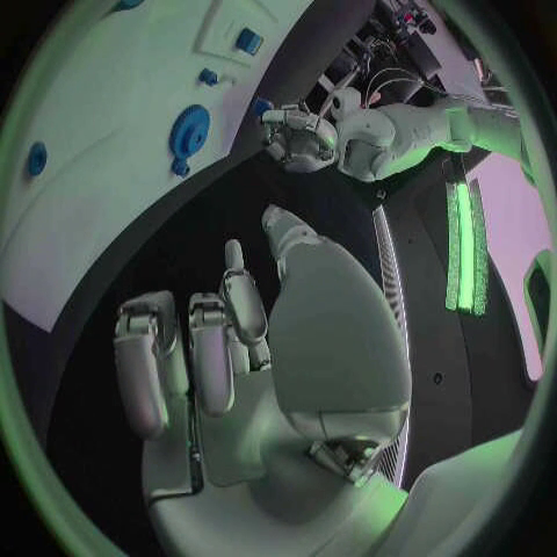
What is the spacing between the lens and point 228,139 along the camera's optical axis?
25.3 cm

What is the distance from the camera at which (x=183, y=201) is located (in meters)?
0.272

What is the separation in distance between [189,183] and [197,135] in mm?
131

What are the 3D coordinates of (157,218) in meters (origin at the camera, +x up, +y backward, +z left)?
(0.083, -0.215, 0.203)

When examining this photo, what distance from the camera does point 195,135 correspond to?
0.142m

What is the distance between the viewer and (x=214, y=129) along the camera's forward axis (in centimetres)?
19.3

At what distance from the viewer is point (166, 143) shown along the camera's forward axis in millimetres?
128

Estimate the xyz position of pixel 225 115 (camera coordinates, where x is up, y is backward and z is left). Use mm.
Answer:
(211, -191, 80)

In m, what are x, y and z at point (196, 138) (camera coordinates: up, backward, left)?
(0.139, -0.148, 0.097)

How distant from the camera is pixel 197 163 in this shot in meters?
0.218

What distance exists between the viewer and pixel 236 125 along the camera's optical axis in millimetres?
240

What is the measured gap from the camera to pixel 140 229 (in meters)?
0.183

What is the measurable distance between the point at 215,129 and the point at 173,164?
0.285ft

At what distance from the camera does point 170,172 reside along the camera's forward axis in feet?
0.550
